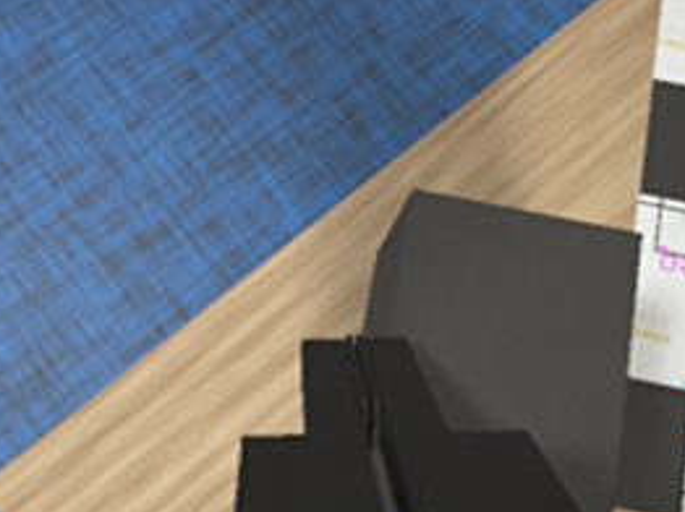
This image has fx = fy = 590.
**Question:** Tell me whether the box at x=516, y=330 is left or right of the end effector.
**Answer:** Right

**Question:** Tell me whether the point at x=118, y=508 is left or right of the end effector.
**Answer:** Left

**Question:** In the wrist image, what vertical offset does the point at x=118, y=508 have from the end effector's pointing axis?
**Answer:** 3.2 inches down

**Question:** Along the tool's pointing axis, how far past the tip is the point at x=118, y=508?
**Answer:** ~1.6 inches

